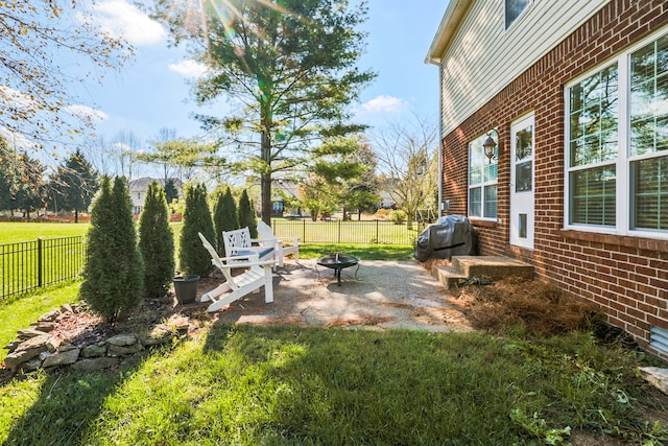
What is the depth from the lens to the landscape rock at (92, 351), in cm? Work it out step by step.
Edges: (81, 352), (106, 350)
True size parallel to the image plane: about 23.1 cm
Size in the image = sqrt((106 - 81)^2 + (352 - 350)^2) = 25 px
Focal length: about 310 px
Distance = focal length * true size / size in the image = 310 * 23.1 / 25 = 286.4 cm
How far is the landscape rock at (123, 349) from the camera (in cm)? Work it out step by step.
Edges: (107, 350), (142, 349)
True size parallel to the image plane: about 33.1 cm
Size in the image = sqrt((142 - 107)^2 + (350 - 349)^2) = 35 px
Distance = focal length * true size / size in the image = 310 * 33.1 / 35 = 293.2 cm
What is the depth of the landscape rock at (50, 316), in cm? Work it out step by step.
Edges: (37, 321), (60, 311)
True size parallel to the image plane: about 30.2 cm
Size in the image = sqrt((60 - 37)^2 + (321 - 311)^2) = 25 px
Distance = focal length * true size / size in the image = 310 * 30.2 / 25 = 374.5 cm
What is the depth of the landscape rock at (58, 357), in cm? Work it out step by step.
Edges: (42, 363), (79, 355)
True size parallel to the image plane: about 33.5 cm
Size in the image = sqrt((79 - 42)^2 + (363 - 355)^2) = 38 px
Distance = focal length * true size / size in the image = 310 * 33.5 / 38 = 273.3 cm
